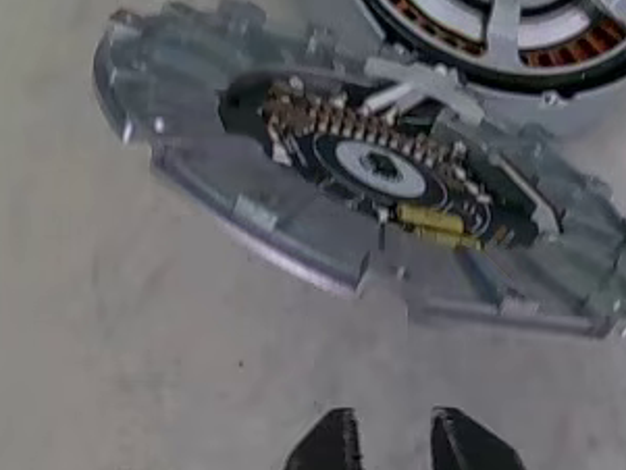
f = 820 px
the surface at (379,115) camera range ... 158 millimeters
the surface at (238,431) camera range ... 168 millimeters
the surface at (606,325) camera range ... 146 millimeters
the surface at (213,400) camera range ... 170 millimeters
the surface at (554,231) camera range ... 150 millimeters
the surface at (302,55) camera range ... 159 millimeters
